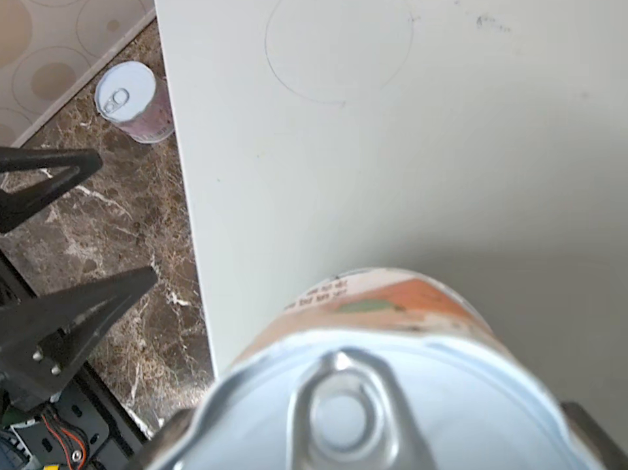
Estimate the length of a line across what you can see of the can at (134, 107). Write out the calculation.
Real size ≈ 7.0 cm
Endpoints: (119, 128), (157, 78)
Size in pixels = √((157 − 119)² + (128 − 78)²) = 63 px
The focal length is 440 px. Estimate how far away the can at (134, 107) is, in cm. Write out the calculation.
Distance from the camera = focal length × real size ÷ size in pixels = 440 × 7.0 ÷ 63 = 48.9 cm
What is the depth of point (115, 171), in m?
0.559
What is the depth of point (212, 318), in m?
0.144
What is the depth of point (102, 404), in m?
0.470
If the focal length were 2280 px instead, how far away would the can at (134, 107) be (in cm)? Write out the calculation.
Distance from the camera = focal length × real size ÷ size in pixels = 2280 × 7.0 ÷ 63 = 253.3 cm
